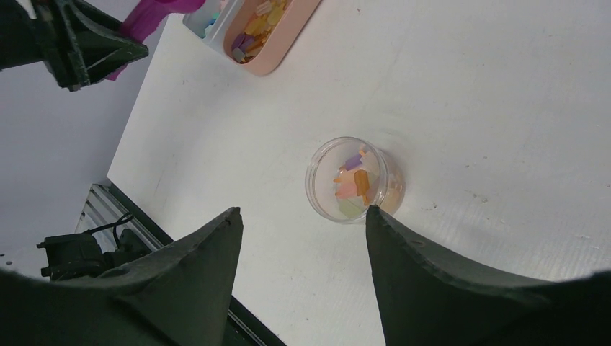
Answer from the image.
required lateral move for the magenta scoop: Left
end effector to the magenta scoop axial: 27.0 cm
